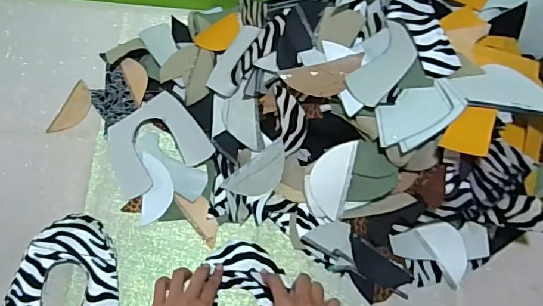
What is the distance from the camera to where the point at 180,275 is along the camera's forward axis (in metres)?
0.59

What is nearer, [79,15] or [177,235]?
[177,235]

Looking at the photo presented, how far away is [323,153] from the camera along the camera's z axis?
678 mm

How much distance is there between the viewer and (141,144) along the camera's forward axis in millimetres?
695

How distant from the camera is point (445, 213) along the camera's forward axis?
2.242 feet

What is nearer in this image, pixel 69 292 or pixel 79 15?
pixel 69 292

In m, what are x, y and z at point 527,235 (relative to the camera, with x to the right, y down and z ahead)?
(0.342, 0.110, 0.743)

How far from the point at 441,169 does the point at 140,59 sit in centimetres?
46.8

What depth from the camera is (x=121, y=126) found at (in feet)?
2.29

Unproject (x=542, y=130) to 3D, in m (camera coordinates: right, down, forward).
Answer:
(0.338, -0.033, 0.686)

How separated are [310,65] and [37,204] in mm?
447

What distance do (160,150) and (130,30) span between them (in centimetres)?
23.9

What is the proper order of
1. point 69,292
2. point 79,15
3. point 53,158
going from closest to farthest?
point 69,292
point 53,158
point 79,15

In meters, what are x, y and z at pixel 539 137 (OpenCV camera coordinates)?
(0.334, -0.024, 0.686)

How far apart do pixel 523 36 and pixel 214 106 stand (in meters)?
0.46

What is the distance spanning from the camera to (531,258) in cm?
72.7

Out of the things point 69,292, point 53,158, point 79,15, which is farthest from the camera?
point 79,15

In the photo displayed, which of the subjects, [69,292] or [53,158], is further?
[53,158]

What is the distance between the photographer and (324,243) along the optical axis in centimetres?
66.7

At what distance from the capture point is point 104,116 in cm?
70.6

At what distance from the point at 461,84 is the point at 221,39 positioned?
35.0cm

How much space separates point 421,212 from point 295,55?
0.27m

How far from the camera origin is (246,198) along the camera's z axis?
69.1 centimetres
